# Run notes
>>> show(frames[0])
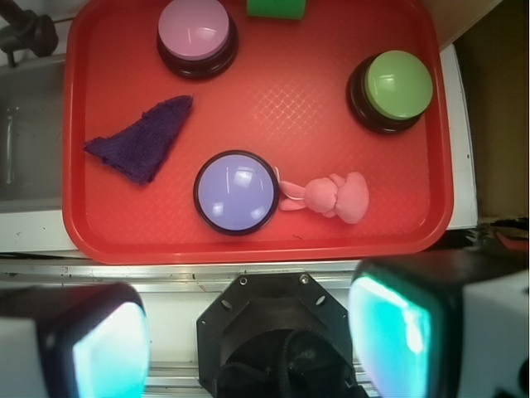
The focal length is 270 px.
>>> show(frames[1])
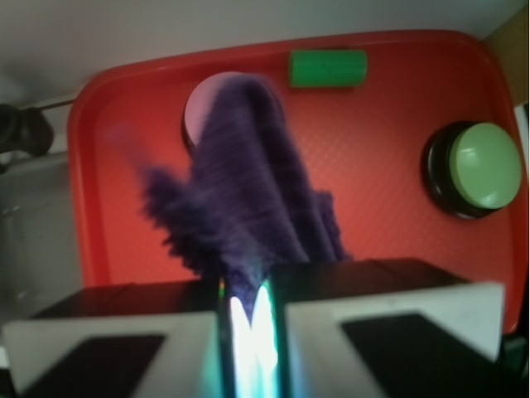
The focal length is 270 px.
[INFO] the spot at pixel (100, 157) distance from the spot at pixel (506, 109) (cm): 38.4
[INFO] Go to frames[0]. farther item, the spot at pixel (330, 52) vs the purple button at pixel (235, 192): spot at pixel (330, 52)
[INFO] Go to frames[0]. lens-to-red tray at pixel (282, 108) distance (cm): 29.5
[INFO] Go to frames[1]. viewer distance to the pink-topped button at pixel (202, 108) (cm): 21.1
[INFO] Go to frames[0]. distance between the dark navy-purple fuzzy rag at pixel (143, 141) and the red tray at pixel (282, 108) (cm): 15.1
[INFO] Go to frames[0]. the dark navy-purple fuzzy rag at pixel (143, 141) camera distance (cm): 27.8
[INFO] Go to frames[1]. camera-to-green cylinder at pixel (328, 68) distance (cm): 22.6
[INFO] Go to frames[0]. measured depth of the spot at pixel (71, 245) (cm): 28.1
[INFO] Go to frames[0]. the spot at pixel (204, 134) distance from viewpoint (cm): 29.1
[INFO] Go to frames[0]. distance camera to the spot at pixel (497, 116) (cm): 28.8
